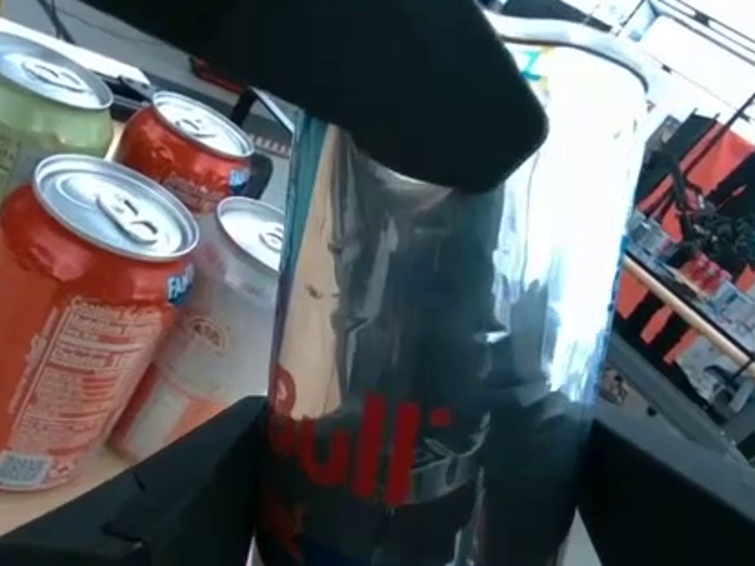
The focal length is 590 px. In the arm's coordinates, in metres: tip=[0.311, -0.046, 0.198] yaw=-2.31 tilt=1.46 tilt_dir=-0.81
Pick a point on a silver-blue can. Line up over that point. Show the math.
Silver-blue can: pixel (446, 286)
Where the gripper would land: (424, 416)
Offset right in the picture ≈ -0.018 m (as if seen from straight overhead; perspective puts the point's pixel right of the landing spot)
Offset up in the picture ≈ -0.017 m (as if seen from straight overhead; perspective puts the point's pixel above the landing spot)
Picture right, in the arm's axes = (cos(yaw), sin(yaw)) = (cos(-2.31), sin(-2.31)) = (-0.674, -0.739)
Picture up, in the arm's axes = (-sin(yaw), cos(yaw)) = (0.739, -0.674)
Move = offset right × picture right + offset up × picture up = -0.018 × (-0.674, -0.739) + (-0.017) × (0.739, -0.674) = (0.000, 0.025) m
Goal = tip + move = (0.311, -0.046) + (0.000, 0.025) = (0.311, -0.021) m
Distance to move = √(0.000² + 0.025²) = 0.025 m
Lined up before the move (within 0.02 m)? 0.025 ≥ 0.02, so no
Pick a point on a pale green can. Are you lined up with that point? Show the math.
Pale green can: pixel (17, 111)
Where the gripper would land: (424, 416)
Offset right in the picture ≈ -0.140 m
Offset up in the picture ≈ 0.148 m
Picture right, in the arm's axes = (cos(yaw), sin(yaw)) = (cos(-2.31), sin(-2.31)) = (-0.674, -0.739)
Picture up, in the arm's axes = (-sin(yaw), cos(yaw)) = (0.739, -0.674)
Move = offset right × picture right + offset up × picture up = -0.140 × (-0.674, -0.739) + 0.148 × (0.739, -0.674) = (0.204, 0.004) m
Goal = tip + move = (0.311, -0.046) + (0.204, 0.004) = (0.515, -0.042) m
Distance to move = √(0.204² + 0.004²) = 0.204 m
Lined up (within 0.02 m)? 0.204 ≥ 0.02, so no
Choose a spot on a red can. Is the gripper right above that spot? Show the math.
Red can: pixel (82, 272)
Where the gripper would land: (424, 416)
Offset right in the picture ≈ -0.082 m
Offset up in the picture ≈ 0.080 m
Picture right, in the arm's axes = (cos(yaw), sin(yaw)) = (cos(-2.31), sin(-2.31)) = (-0.674, -0.739)
Picture up, in the arm's axes = (-sin(yaw), cos(yaw)) = (0.739, -0.674)
Move = offset right × picture right + offset up × picture up = -0.082 × (-0.674, -0.739) + 0.080 × (0.739, -0.674) = (0.114, 0.007) m
Goal = tip + move = (0.311, -0.046) + (0.114, 0.007) = (0.425, -0.039) m
Distance to move = √(0.114² + 0.007²) = 0.114 m
Lined up (within 0.02 m)? 0.114 ≥ 0.02, so no
